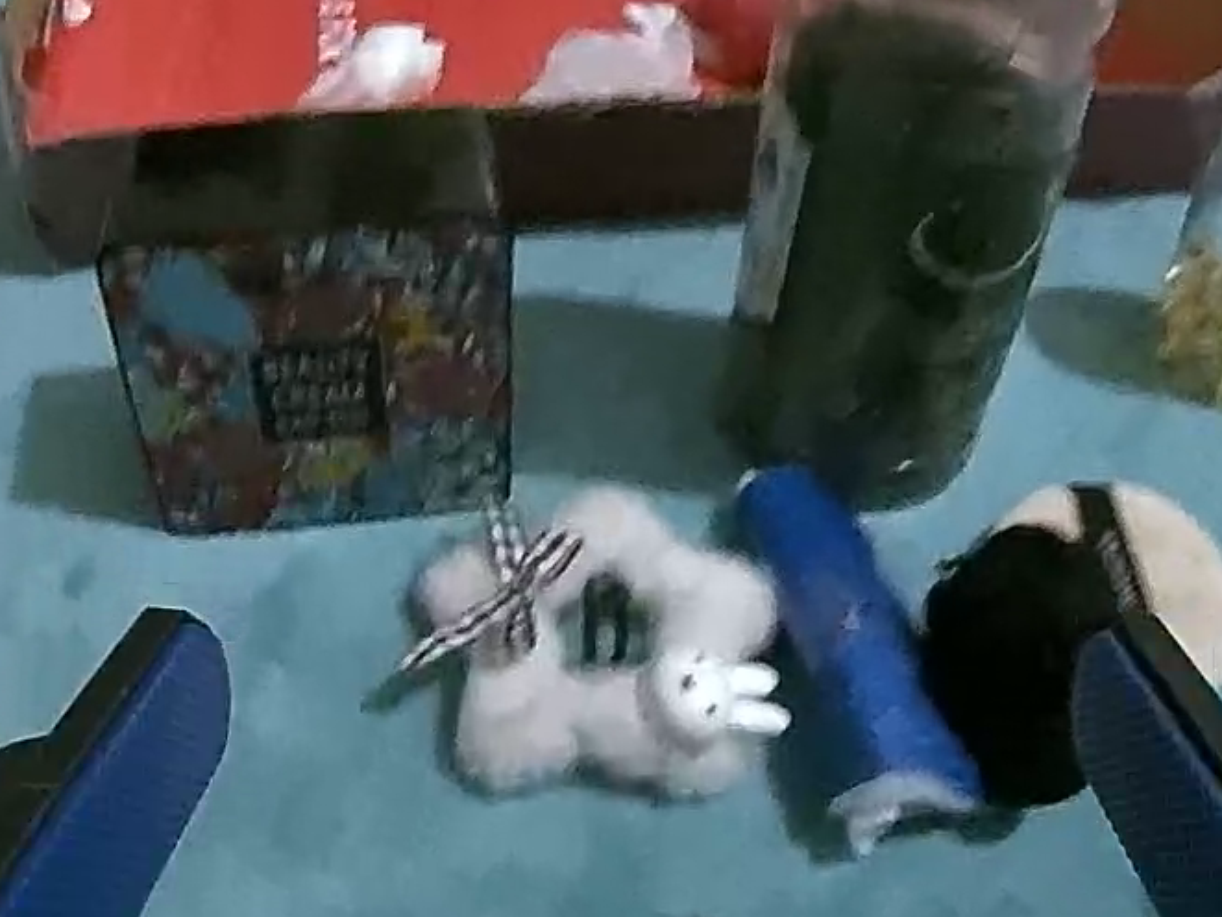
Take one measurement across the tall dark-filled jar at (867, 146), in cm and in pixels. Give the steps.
Physical size ≈ 5.3 cm
Endpoints: (760, 129), (1064, 179)
Size in pixels = √((1064 − 760)² + (179 − 129)²) = 308 px
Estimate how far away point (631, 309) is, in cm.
27.0
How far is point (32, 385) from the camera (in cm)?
23.0
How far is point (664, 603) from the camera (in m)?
0.188
